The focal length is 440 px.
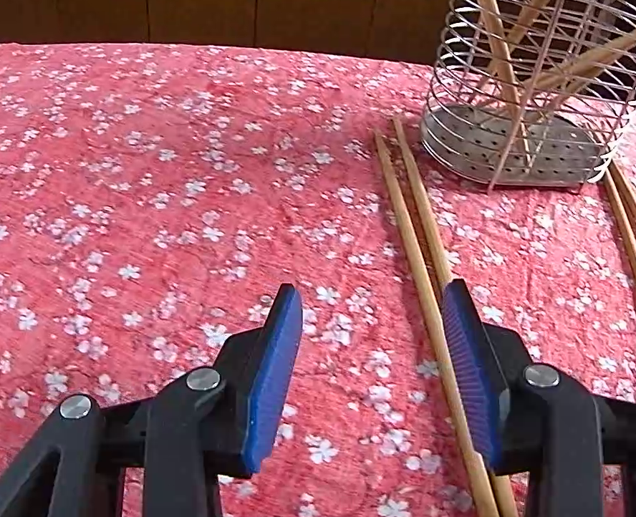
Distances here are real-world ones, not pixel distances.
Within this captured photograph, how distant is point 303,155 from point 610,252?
203 millimetres

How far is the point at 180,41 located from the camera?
1330 mm

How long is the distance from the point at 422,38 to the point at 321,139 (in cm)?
125.8

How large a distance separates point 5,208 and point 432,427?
0.831ft

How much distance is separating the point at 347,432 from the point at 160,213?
0.474 feet

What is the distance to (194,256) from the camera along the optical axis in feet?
0.69

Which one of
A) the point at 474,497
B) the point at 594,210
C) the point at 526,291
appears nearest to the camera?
the point at 474,497

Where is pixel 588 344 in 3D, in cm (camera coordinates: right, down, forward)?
(13.3, 4.9, 19.0)

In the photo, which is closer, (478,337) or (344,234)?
(478,337)

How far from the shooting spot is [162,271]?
0.667 feet

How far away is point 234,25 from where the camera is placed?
50.56 inches

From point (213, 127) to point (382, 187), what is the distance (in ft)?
0.39

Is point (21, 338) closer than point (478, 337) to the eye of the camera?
No

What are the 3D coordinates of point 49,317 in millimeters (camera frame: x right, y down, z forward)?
(-126, 33, 179)

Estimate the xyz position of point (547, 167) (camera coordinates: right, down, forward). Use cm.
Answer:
(15.5, -5.8, 26.6)

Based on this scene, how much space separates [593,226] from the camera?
0.24 meters

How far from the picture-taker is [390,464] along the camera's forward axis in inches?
6.11

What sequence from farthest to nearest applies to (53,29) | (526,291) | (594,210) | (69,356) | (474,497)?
(53,29), (594,210), (526,291), (69,356), (474,497)

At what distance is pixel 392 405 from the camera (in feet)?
0.56

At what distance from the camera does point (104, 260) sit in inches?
7.99

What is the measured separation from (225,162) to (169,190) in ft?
0.13

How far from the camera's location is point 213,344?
18.3cm

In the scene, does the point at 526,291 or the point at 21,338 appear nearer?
the point at 21,338
